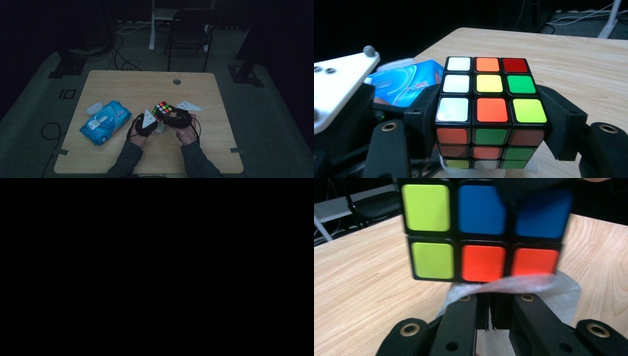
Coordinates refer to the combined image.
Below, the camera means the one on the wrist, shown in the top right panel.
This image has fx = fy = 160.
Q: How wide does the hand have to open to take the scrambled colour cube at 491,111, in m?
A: Approximately 0.055m.
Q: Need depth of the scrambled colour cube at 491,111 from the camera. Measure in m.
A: Approximately 0.081m.
